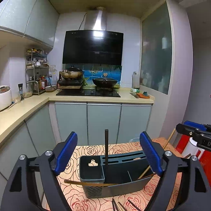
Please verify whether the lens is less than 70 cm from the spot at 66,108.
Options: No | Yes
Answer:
No
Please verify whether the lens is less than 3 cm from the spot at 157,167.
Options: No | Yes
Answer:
No
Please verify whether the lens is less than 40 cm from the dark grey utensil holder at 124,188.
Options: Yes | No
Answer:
Yes
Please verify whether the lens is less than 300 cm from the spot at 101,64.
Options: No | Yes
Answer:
Yes
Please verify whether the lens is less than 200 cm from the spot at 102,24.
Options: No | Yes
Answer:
Yes
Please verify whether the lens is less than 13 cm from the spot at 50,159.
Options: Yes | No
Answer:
Yes
